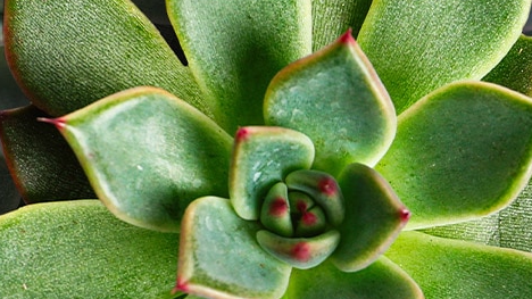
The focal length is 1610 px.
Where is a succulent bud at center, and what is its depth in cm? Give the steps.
Location: (301, 218)
Edges: (287, 263), (317, 171)
Apparent size = √((317 - 287)² + (263 - 171)²) = 97 px
Physical size ≈ 1.7 cm
Depth = focal length · physical size / apparent size = 1610 · 1.7 / 97 = 28.2 cm
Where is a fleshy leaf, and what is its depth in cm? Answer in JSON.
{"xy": [239, 5], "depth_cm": 28.7}
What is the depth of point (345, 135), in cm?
28.1
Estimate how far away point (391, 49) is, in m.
0.30
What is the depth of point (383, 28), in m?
0.29
